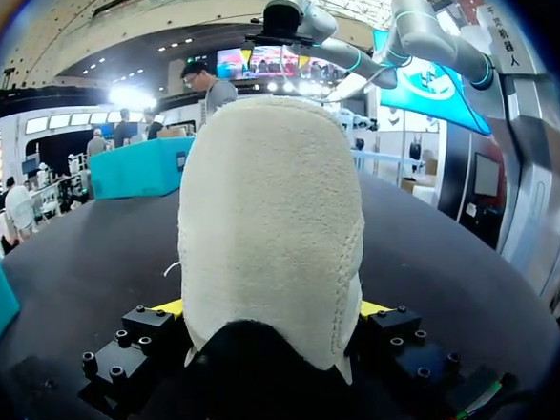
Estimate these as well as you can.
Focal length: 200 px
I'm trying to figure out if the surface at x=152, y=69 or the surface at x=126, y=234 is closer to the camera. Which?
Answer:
the surface at x=126, y=234
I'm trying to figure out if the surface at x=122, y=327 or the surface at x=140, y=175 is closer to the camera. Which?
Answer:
the surface at x=122, y=327
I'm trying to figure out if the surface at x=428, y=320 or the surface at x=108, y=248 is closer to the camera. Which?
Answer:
the surface at x=428, y=320
